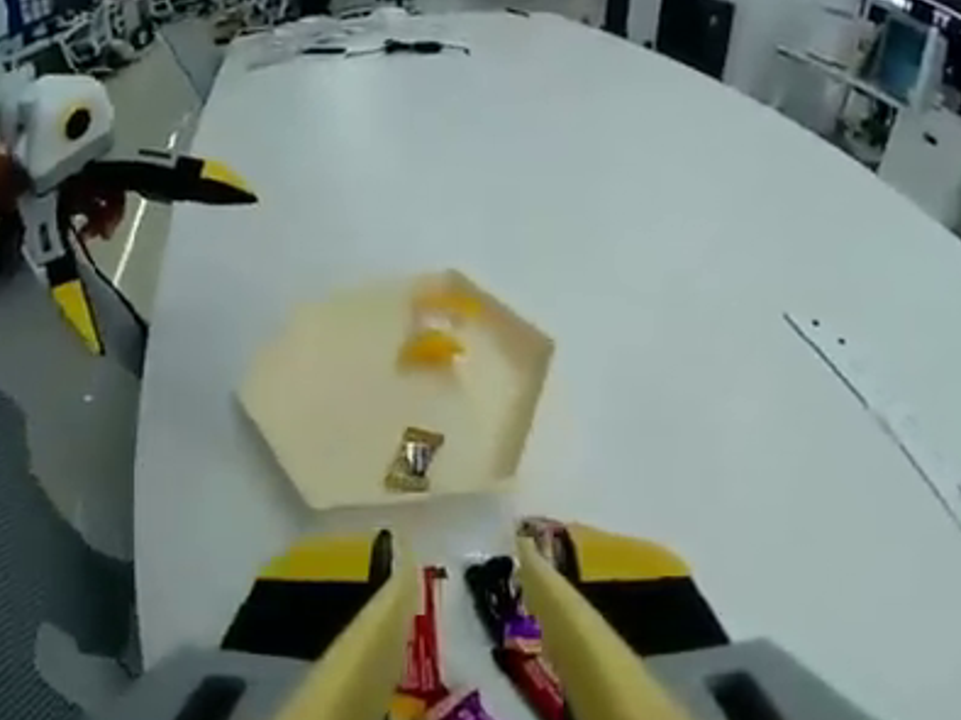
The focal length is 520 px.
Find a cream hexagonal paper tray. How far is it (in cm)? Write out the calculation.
Location: (330, 399)
Edges: (246, 411), (546, 370)
Span in the image = sqrt((546 - 246)^2 + (411 - 370)^2) = 303 px
Physical span ≈ 20.9 cm
Depth = focal length * physical span / span in the image = 520 * 20.9 / 303 = 35.9 cm
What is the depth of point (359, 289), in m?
0.409
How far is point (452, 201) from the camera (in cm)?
57.0
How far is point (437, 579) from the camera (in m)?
0.259
